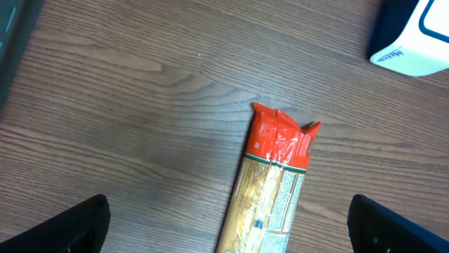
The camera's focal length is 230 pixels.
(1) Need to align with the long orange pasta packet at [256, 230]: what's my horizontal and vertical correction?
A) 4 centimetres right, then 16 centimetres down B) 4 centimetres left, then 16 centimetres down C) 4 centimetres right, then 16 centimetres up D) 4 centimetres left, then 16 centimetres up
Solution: A
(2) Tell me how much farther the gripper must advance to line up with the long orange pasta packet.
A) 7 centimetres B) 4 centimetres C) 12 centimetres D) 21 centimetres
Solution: C
